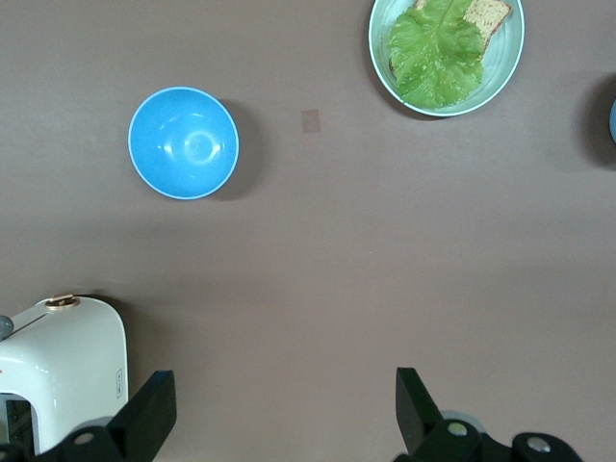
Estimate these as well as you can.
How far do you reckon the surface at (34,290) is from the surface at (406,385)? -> 0.594 metres.
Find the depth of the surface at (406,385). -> 0.133 metres.
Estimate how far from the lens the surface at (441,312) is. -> 0.553 metres.
